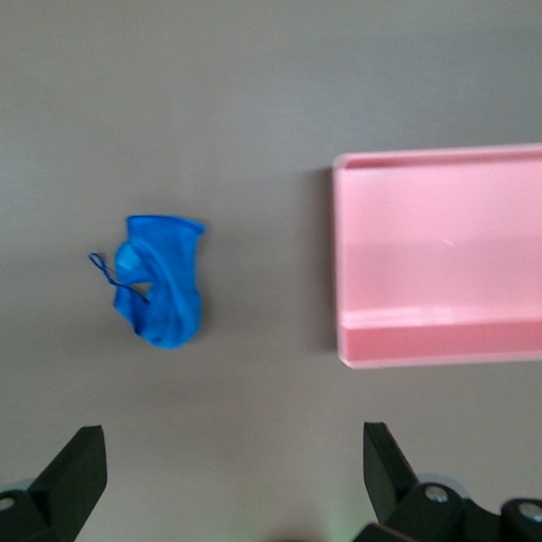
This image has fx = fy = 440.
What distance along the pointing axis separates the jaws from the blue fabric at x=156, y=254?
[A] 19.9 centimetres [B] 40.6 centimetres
B
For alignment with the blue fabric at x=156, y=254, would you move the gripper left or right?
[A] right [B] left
B
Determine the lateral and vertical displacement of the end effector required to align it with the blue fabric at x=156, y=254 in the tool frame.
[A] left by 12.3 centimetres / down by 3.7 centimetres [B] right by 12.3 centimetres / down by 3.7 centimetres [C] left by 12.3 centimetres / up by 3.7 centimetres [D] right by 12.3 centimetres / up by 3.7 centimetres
C
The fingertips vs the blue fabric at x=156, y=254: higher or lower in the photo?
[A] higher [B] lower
B
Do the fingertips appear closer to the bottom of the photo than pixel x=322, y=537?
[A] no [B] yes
A
